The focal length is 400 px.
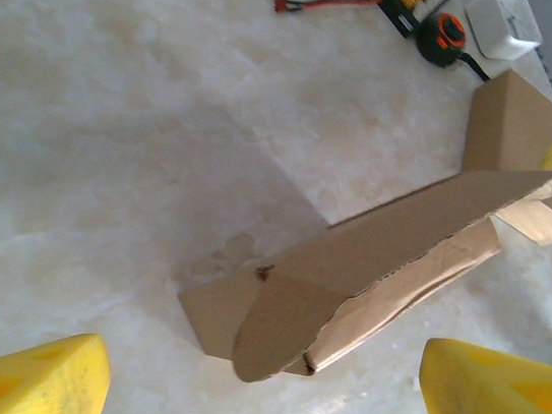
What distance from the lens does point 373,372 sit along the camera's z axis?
358 millimetres

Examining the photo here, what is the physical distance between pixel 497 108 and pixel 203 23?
1.145 ft

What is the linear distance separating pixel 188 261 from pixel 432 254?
0.593ft

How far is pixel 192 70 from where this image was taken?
353 mm

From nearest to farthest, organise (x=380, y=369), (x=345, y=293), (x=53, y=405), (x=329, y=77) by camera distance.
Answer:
(x=53, y=405) → (x=345, y=293) → (x=380, y=369) → (x=329, y=77)

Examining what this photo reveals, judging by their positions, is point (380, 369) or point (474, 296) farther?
point (474, 296)

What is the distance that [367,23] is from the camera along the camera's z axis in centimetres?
47.3

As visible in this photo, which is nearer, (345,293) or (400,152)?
(345,293)

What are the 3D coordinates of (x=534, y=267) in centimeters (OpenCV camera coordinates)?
(31.7, 7.4, 49.8)

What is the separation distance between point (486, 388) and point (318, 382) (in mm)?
286

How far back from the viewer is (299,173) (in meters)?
0.377

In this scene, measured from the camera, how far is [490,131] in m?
0.468

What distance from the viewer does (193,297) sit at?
11.07 inches

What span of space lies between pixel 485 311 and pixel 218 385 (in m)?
0.309

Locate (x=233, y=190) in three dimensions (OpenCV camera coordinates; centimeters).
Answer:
(-3.7, -1.4, 34.2)

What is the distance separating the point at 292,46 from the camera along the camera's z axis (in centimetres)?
41.2

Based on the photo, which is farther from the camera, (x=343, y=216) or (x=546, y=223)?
(x=546, y=223)

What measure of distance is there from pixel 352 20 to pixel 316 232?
0.855 ft

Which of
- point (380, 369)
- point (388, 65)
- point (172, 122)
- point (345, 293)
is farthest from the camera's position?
point (388, 65)

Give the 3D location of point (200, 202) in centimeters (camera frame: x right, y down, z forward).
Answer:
(-6.2, -0.3, 32.6)

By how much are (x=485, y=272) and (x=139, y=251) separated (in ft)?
1.236

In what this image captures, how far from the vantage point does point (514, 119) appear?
18.27 inches

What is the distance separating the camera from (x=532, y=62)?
0.622m
